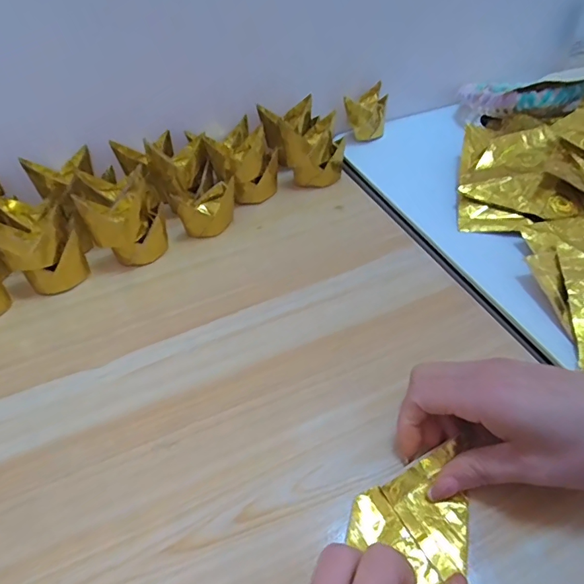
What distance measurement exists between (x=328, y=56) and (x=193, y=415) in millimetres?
688

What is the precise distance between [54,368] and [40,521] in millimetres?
112

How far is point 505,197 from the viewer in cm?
39.5

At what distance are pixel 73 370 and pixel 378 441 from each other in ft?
0.73

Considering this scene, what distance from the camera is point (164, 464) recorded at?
0.904 feet

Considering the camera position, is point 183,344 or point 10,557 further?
point 183,344

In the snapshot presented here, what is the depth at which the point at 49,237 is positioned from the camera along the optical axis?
36.5 cm

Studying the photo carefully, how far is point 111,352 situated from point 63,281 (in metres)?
0.10

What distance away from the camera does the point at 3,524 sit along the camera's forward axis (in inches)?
10.07

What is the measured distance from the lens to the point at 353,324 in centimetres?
33.7

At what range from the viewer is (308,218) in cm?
43.3

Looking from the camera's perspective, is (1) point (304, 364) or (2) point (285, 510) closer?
(2) point (285, 510)

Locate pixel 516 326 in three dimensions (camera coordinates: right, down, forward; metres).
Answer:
(0.158, 0.024, 0.321)

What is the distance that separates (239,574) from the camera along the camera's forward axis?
23.0 centimetres

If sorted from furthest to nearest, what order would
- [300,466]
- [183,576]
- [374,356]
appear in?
1. [374,356]
2. [300,466]
3. [183,576]

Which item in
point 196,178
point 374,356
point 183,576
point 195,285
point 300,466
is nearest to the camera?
point 183,576

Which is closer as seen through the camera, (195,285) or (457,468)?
(457,468)

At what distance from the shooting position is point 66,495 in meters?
0.27

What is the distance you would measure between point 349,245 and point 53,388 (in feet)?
0.84

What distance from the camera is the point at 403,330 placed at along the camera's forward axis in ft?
1.06

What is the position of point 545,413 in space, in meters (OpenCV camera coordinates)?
(0.119, 0.057, 0.214)

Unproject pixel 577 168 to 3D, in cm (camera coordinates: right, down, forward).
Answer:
(25.1, -10.8, 39.9)

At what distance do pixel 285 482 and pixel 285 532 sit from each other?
0.03m
